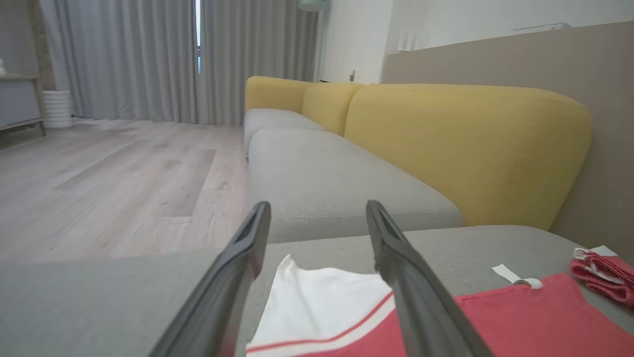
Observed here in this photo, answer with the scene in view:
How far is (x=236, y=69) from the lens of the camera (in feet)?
10.296

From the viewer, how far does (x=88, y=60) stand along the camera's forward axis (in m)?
2.661

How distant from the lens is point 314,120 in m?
2.197

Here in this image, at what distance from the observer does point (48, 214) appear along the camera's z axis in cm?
97.1

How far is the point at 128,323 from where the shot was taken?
219 mm

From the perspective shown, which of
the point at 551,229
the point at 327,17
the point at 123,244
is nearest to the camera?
the point at 551,229

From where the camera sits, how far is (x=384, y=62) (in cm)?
173.3

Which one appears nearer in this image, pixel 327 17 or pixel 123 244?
pixel 123 244

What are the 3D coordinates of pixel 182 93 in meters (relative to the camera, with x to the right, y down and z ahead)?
(-1.722, -1.228, 3.072)

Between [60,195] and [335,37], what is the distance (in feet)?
8.766

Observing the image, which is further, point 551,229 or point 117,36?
point 117,36

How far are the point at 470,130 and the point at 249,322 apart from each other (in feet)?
2.549

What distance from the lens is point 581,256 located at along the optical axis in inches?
13.19

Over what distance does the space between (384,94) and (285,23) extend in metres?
2.627

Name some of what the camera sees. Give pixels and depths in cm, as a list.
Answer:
- white sleeve [322, 307]: 24.8 cm

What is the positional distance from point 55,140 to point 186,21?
1.931 meters

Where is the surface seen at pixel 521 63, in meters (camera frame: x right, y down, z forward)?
(0.757, -0.462, 0.856)

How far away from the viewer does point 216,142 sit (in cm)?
239.1
